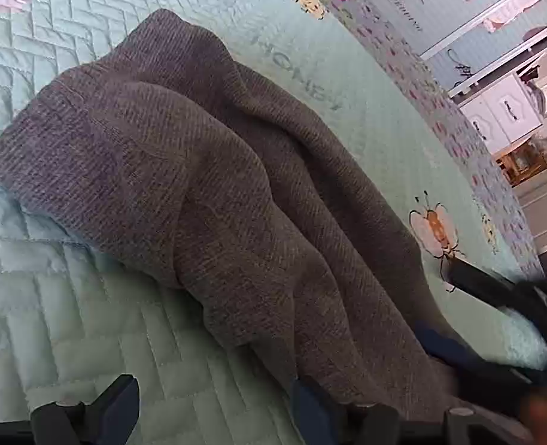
The camera is separated from the spot at column 487, row 114 by 222.9 cm.
Relative to the camera, the spot at column 364, row 94 sits at a depth of 59.9 cm.
Of the spot at column 191, row 242 and the spot at column 81, row 51, the more remote from the camera is the spot at column 81, row 51.
The segment joining the spot at column 487, row 114 and the spot at column 380, row 60 has a length of 170.1 cm.
